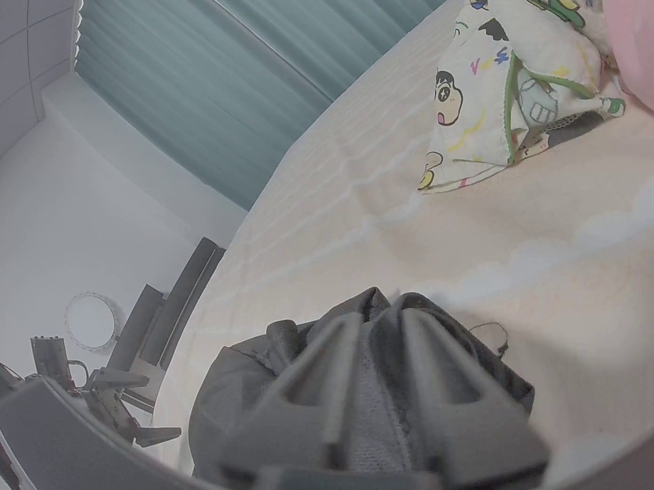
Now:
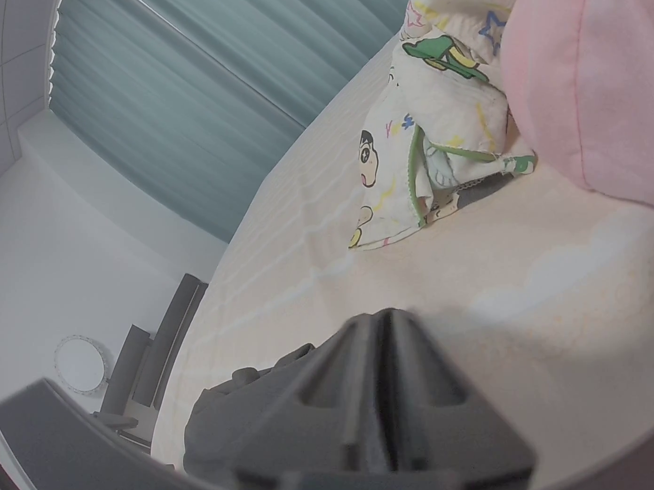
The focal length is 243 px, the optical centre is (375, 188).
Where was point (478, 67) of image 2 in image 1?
[578, 10]
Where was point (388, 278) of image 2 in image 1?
[471, 217]
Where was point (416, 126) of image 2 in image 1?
[512, 60]
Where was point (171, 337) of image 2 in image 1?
[184, 298]
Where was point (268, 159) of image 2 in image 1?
[295, 129]
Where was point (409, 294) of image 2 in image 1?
[502, 228]
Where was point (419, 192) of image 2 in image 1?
[514, 125]
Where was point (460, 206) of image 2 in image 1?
[551, 145]
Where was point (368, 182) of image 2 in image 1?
[447, 121]
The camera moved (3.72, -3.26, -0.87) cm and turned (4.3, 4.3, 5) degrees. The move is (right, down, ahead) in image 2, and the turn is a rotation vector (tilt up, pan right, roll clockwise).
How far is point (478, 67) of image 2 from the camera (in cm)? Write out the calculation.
In image 1: (578, 10)
Lens distortion: too large to triangulate
Depth ≈ 10.4 cm
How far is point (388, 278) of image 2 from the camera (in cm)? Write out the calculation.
In image 1: (471, 217)
Lens distortion: small
With the camera's turn undone = (471, 217) rotated by (-4.3, -4.3, -5) degrees = (454, 227)
Parallax in x = 454 - 388 = 66 px
Pixels from centre = 454 - 375 = 79 px
Depth = (focal length * move right - pixels from centre * move ahead) / parallax = (243 * 3.72 - 79 * (-0.87)) / 66 = (903.96 - (-68.73)) / 66 = 972.69 / 66 = 14.7 cm
